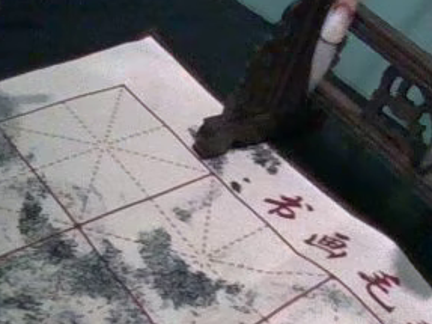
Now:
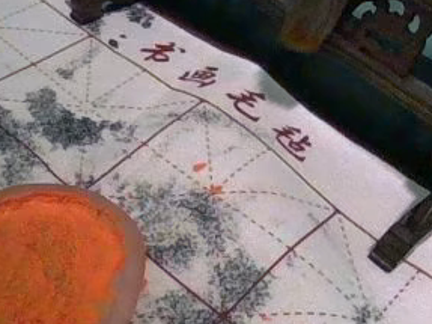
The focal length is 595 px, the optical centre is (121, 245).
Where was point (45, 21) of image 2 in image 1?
[166, 150]
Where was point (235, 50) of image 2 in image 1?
[368, 219]
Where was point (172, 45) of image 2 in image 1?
[299, 200]
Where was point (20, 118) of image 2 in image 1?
[130, 261]
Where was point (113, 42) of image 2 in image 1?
[236, 186]
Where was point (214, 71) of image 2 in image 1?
[345, 240]
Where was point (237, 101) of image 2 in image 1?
[369, 284]
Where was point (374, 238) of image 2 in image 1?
out of view
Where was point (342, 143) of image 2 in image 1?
out of view
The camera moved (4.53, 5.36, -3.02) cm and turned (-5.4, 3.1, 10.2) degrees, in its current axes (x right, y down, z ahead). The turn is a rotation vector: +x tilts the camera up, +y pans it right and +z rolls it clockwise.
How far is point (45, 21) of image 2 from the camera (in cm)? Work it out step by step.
Match in image 1: (166, 150)
Lens distortion: small
With the camera's turn undone = (166, 150) rotated by (5.4, -3.1, -10.2) degrees = (112, 88)
Disparity in x = 112 - 45 = 67 px
Pixels from centre = 112 - 121 = -9 px
Depth = (focal length × move right - pixels from centre × move ahead) / disparity = (595 × 4.53 - (-9) × (-3.02)) / 67 = (2695.35 - 27.18) / 67 = 2668.17 / 67 = 39.8 cm
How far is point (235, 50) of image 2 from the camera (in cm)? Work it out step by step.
Match in image 1: (368, 219)
Lens distortion: small
With the camera's turn undone = (368, 219) rotated by (5.4, -3.1, -10.2) degrees = (321, 123)
Disparity in x = 321 - 235 = 86 px
Pixels from centre = 321 - 121 = 200 px
Depth = (focal length × move right - pixels from centre × move ahead) / disparity = (595 × 4.53 - 200 × (-3.02)) / 86 = (2695.35 - (-604)) / 86 = 3299.35 / 86 = 38.4 cm
